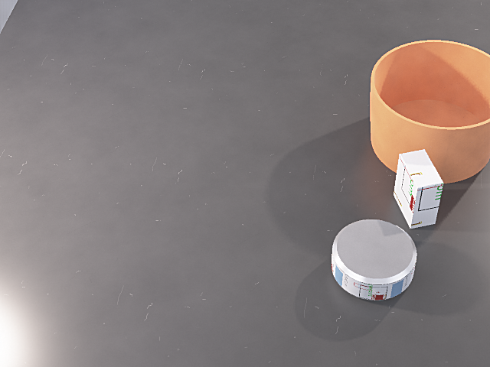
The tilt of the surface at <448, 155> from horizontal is 86 degrees.
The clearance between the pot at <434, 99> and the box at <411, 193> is 0.9 centimetres.
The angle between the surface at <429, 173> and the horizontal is 0 degrees.
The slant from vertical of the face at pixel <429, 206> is 0 degrees.
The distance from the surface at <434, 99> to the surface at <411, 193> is 20.9 centimetres.
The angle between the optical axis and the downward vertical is 44 degrees.
